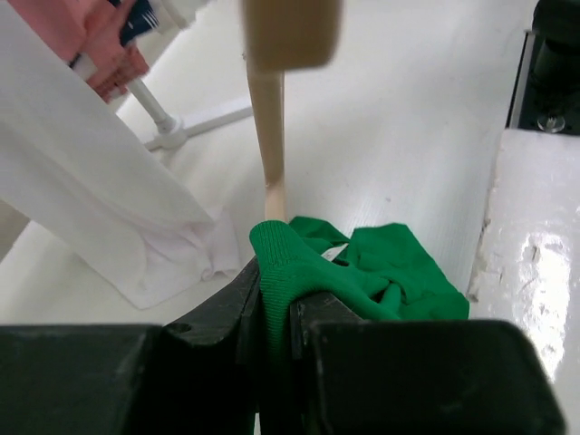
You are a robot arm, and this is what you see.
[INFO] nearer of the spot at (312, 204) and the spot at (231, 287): The spot at (231, 287).
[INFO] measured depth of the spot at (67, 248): 23 in.
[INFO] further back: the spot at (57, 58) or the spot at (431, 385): The spot at (57, 58).
